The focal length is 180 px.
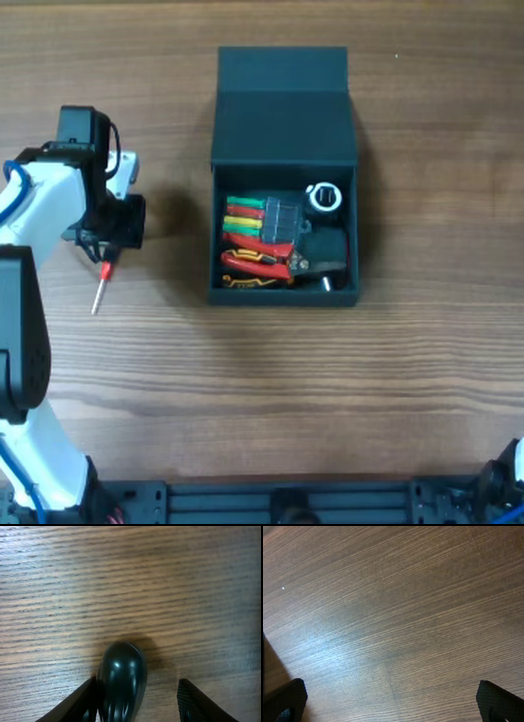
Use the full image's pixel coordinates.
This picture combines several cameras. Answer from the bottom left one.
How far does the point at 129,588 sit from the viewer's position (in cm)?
8.3

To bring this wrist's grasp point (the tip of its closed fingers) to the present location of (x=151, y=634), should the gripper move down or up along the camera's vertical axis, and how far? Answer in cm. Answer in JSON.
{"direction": "up", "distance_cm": 2.9}

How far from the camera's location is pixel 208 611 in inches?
3.43

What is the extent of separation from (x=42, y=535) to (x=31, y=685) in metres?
0.077

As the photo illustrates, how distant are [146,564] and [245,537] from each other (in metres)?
0.046

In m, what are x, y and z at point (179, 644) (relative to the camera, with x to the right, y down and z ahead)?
(0.026, 0.011, 0.093)

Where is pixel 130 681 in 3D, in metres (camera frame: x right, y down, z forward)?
(0.000, 0.026, 0.080)

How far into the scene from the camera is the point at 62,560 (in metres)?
0.079

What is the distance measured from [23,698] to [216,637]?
0.112 meters

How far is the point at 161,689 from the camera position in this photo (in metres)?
0.101

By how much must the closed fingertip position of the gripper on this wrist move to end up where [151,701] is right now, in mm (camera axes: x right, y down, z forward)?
(8, 12, 9)

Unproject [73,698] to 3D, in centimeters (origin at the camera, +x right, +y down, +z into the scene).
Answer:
(-2.3, 3.0, 7.1)

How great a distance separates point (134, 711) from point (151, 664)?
2.5 centimetres

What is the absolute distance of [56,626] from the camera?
0.089 meters

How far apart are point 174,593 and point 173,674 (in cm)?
4.5

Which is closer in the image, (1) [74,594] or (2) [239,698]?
(1) [74,594]

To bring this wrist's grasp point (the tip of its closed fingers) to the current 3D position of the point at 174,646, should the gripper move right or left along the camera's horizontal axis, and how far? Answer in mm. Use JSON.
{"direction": "right", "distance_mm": 19}

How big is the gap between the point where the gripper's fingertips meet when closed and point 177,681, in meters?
0.024

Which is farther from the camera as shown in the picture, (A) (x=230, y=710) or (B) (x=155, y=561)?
(A) (x=230, y=710)

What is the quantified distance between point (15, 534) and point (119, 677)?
0.246ft

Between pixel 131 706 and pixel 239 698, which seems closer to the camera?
pixel 131 706

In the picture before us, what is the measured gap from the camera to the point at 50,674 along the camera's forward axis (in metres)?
0.097

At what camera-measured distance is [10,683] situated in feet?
0.324

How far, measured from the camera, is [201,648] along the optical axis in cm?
9.3

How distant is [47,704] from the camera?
104mm
